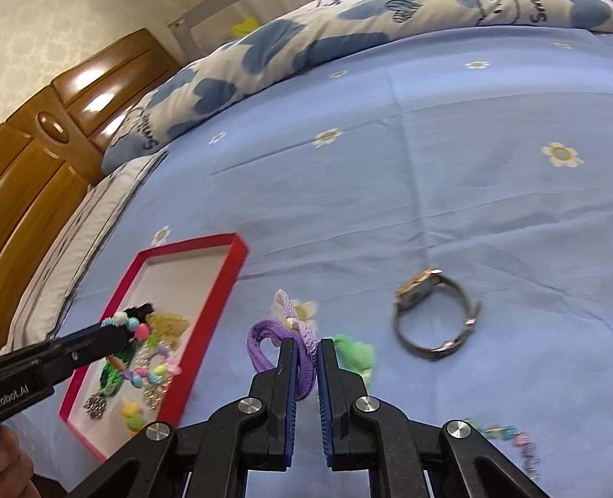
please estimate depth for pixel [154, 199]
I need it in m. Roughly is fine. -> 0.61 m
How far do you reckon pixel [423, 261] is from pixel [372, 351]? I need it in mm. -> 87 mm
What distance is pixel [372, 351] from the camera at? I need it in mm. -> 196 mm
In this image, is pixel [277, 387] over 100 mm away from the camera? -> no
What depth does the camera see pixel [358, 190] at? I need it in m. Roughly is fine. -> 0.33 m
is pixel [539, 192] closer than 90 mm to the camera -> no
